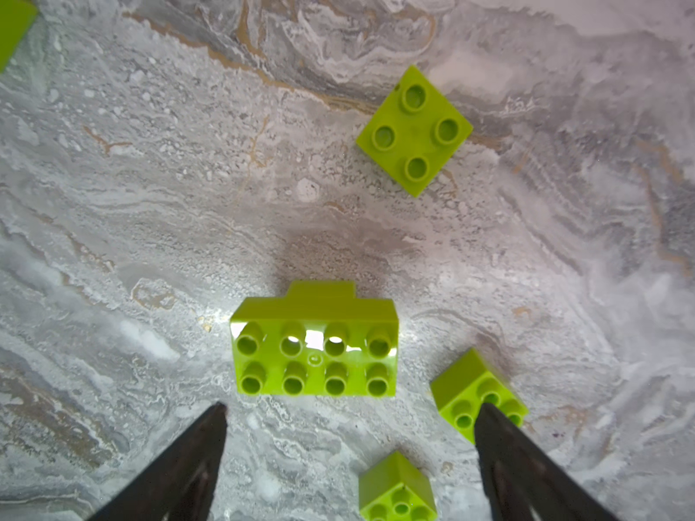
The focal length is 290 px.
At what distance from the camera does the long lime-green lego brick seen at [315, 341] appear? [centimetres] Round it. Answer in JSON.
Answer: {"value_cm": 11}
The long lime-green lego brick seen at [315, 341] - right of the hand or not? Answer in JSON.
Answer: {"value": false}
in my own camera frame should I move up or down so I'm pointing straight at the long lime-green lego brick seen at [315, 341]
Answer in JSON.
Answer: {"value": "up"}
